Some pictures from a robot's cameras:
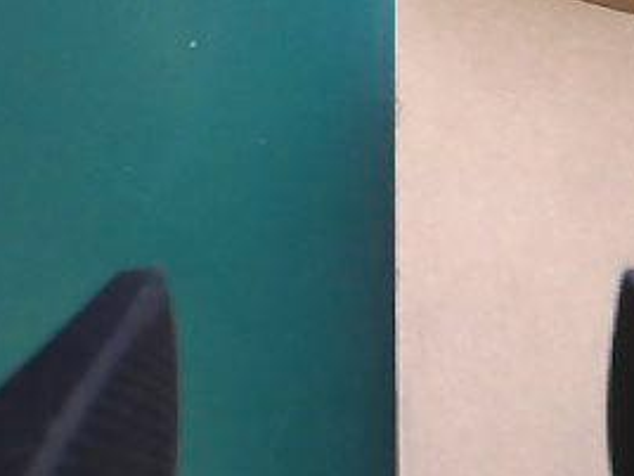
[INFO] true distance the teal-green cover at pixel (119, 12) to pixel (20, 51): 42 mm
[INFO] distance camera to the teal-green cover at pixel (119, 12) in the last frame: 482 mm
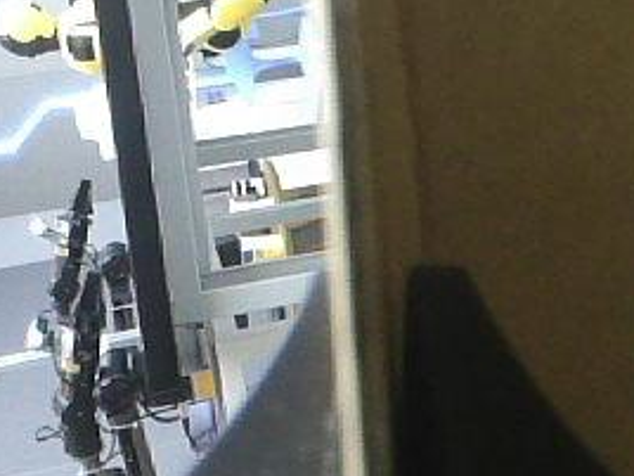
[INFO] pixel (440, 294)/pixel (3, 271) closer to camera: pixel (440, 294)
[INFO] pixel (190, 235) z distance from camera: 2217 mm
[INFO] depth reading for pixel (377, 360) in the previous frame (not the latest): 340 mm
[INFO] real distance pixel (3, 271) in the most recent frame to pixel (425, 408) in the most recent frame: 5482 mm
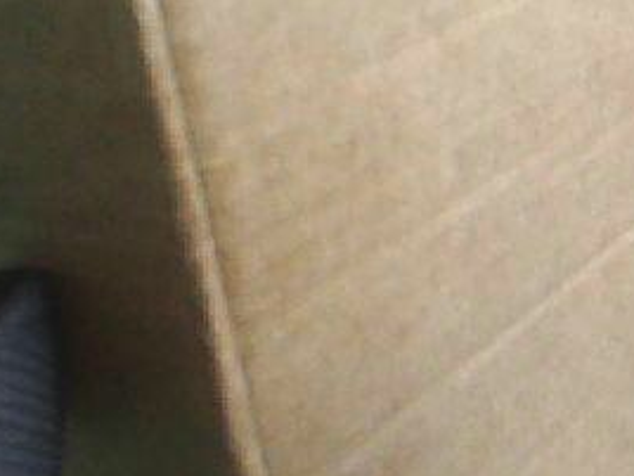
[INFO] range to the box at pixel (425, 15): 132 mm
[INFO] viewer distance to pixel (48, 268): 121 mm
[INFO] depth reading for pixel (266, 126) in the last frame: 117 mm
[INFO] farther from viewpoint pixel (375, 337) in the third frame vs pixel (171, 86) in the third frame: pixel (375, 337) in the third frame
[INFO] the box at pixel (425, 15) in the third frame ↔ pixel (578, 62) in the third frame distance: 35 mm
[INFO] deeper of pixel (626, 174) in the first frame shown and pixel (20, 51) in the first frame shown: pixel (20, 51) in the first frame shown
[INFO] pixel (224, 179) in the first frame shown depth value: 402 mm
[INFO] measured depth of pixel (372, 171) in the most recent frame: 131 mm
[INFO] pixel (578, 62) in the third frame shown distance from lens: 158 mm
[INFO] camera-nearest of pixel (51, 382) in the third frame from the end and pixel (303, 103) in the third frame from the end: pixel (51, 382) in the third frame from the end
